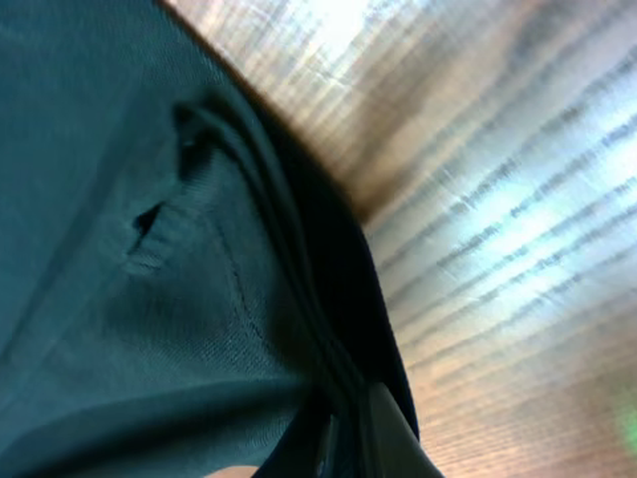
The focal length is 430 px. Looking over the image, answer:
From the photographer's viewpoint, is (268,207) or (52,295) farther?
(52,295)

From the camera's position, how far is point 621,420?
0.146 metres

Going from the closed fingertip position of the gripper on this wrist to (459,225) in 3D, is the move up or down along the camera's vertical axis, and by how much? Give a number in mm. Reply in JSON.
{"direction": "up", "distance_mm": 38}

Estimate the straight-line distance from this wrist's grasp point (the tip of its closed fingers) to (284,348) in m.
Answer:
0.061

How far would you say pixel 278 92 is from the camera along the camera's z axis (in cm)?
10.7

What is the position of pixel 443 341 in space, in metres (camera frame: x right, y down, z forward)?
(0.043, 0.035, 0.145)

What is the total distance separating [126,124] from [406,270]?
0.091m

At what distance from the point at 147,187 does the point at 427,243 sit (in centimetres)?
8.4

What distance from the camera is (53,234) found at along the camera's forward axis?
0.157m

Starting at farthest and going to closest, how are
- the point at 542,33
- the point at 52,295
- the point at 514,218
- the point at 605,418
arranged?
the point at 52,295 > the point at 605,418 > the point at 514,218 > the point at 542,33

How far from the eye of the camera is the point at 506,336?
13.6cm

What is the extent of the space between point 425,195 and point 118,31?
8.8cm

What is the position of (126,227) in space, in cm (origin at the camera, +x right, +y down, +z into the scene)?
(-6.2, -0.4, 14.3)

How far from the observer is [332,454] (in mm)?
61

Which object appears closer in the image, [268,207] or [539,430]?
[268,207]

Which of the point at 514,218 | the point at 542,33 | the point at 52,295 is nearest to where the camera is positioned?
the point at 542,33

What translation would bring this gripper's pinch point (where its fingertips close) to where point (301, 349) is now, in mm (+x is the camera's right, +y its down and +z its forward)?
(-12, 4, 55)

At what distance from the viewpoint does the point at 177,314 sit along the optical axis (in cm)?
16.1

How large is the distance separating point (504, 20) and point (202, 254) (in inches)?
4.18

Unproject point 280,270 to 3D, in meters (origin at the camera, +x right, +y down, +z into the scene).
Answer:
(-0.011, 0.010, 0.135)

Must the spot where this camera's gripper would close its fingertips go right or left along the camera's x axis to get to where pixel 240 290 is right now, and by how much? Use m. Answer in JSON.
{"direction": "left", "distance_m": 0.032}

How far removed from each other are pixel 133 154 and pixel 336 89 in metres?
0.064

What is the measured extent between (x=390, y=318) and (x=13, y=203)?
135mm

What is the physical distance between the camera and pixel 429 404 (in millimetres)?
171

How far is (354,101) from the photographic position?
0.103 metres

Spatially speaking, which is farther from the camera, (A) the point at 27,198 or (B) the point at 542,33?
(A) the point at 27,198

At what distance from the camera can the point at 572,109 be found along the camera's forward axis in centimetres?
9.0
